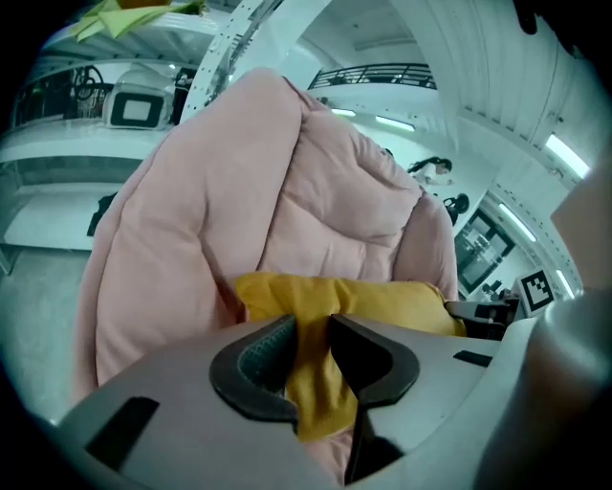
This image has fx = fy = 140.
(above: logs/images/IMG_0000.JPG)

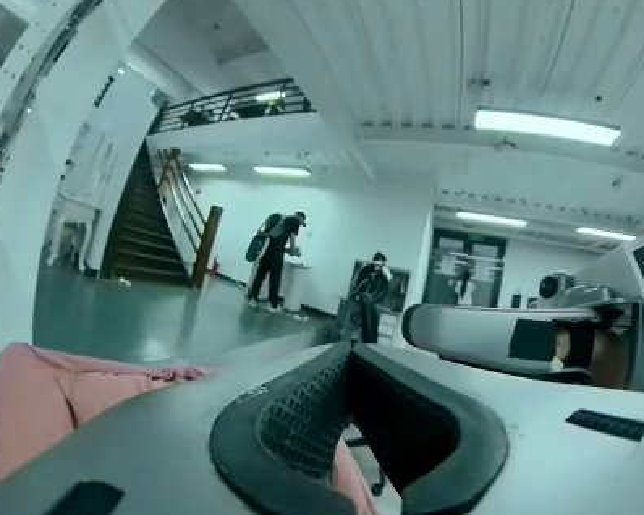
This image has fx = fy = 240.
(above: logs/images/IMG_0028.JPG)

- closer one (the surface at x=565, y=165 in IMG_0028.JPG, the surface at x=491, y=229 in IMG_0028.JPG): surface at x=565, y=165 in IMG_0028.JPG
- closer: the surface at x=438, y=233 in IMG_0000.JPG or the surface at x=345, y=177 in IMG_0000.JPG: surface at x=345, y=177 in IMG_0000.JPG
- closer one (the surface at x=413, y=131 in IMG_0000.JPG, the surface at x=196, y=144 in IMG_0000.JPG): surface at x=196, y=144 in IMG_0000.JPG
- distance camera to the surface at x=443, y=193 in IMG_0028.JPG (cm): 382.0
